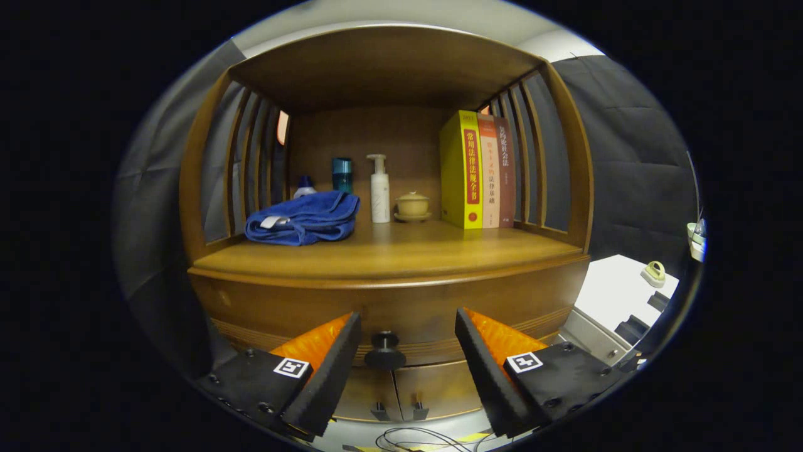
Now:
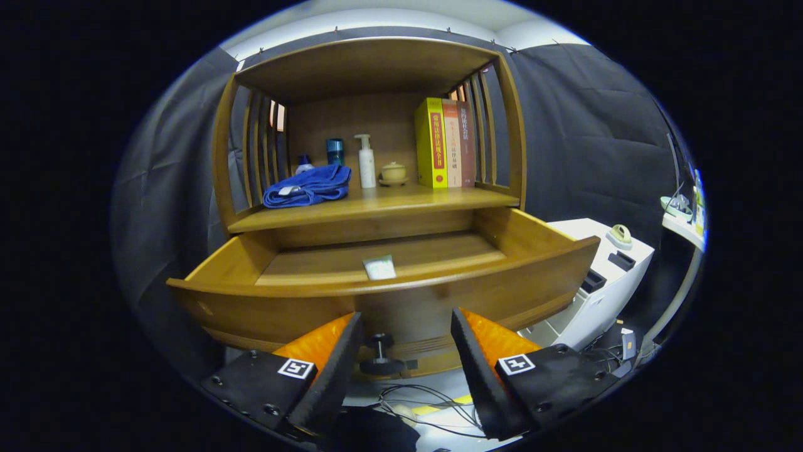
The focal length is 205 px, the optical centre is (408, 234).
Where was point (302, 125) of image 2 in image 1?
[307, 139]
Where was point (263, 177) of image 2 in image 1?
[251, 198]
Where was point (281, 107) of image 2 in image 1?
[284, 114]
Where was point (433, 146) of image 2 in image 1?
[467, 173]
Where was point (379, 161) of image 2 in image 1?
[395, 190]
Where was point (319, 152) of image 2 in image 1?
[322, 173]
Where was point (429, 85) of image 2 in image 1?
[458, 97]
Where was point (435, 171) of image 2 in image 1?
[468, 206]
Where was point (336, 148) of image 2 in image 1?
[344, 170]
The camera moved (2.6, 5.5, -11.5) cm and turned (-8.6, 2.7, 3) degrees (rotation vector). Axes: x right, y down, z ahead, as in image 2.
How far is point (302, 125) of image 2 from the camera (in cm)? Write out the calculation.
Match in image 1: (307, 139)
Lens distortion: too large to triangulate
Estimated depth ≈ 52.1 cm
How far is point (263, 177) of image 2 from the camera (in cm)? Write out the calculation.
Match in image 1: (251, 198)
Lens distortion: too large to triangulate
Estimated depth ≈ 41.4 cm
